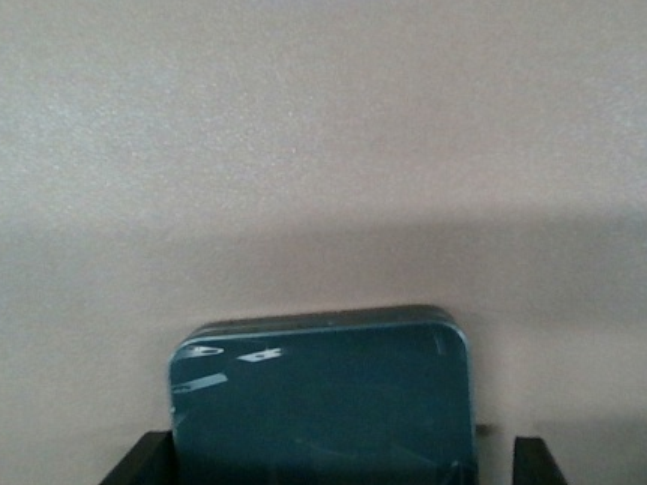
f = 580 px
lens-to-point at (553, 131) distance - 144 millimeters
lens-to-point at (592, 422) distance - 148 millimeters
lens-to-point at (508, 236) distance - 147 millimeters
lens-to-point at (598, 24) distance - 141 millimeters
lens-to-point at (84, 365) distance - 158 millimeters
